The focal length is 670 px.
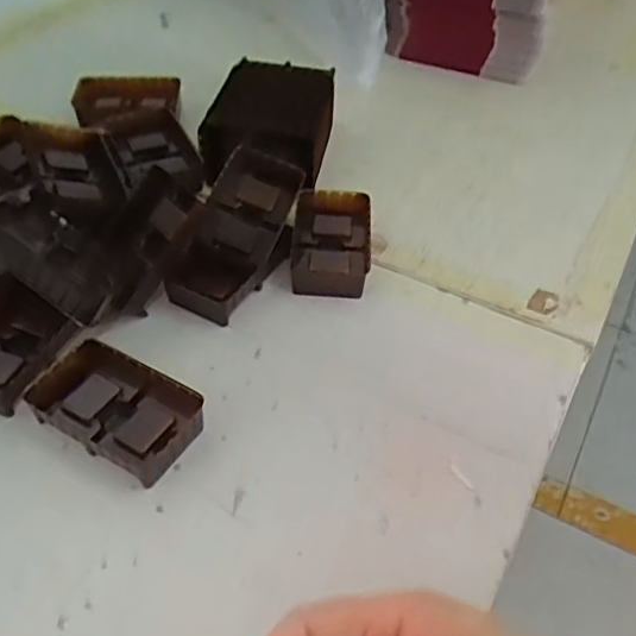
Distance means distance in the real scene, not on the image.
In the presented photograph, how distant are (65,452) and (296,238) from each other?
22.4cm

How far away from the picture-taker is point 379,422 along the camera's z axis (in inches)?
16.46

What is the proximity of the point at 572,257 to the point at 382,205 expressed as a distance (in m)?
0.163

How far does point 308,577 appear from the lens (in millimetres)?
356

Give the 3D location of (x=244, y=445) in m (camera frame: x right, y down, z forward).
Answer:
(-0.044, 0.077, 0.406)

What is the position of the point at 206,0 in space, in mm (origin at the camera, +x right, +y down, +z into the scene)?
(-140, -398, 853)

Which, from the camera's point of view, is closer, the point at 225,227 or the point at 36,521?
the point at 36,521

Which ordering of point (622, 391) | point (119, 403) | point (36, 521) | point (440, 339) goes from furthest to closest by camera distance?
point (622, 391)
point (440, 339)
point (119, 403)
point (36, 521)

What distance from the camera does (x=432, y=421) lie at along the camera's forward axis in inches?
16.53

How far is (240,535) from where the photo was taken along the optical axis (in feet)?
1.208

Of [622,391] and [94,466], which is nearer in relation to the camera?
[94,466]

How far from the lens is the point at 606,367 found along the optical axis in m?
1.395

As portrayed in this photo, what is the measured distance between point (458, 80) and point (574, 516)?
0.802m

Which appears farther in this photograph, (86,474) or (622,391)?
(622,391)

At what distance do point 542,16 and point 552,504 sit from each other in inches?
33.13

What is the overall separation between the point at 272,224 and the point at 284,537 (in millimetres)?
239

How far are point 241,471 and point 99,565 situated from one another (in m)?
0.090

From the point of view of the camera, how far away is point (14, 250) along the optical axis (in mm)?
411

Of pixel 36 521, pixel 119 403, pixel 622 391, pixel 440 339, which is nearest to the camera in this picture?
pixel 36 521

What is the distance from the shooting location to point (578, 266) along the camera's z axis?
527 mm

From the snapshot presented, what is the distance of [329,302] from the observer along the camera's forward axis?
0.489 metres

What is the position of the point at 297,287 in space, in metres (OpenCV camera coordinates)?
(-0.015, -0.023, 0.496)

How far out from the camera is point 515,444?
0.412 m
